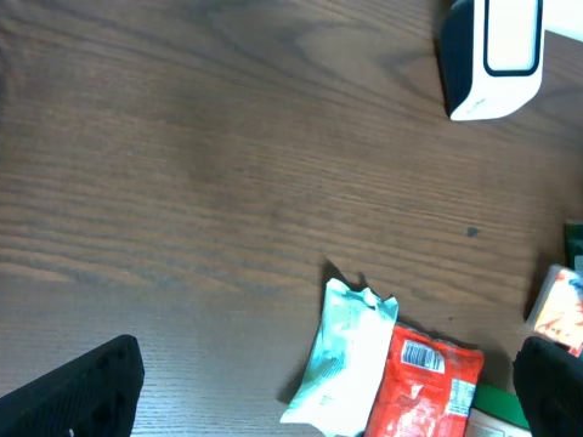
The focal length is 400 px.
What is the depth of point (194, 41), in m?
0.36
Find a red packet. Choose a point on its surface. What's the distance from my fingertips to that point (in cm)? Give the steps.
Where the fingertips would meet: at (320, 358), depth ≈ 9.5 cm
Red packet: at (434, 368), depth ≈ 36.3 cm
Ahead = object depth - fingertip depth = 36.3 - 9.5 = 26.8 cm
Right of the fingertips ≈ 10.2 cm
Down from the fingertips ≈ 10.5 cm
Distance = √(ahead² + right² + down²) = √(26.8² + 10.2² + 10.5²) = 30.5 cm
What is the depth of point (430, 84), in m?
0.44
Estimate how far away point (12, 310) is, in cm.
29.5
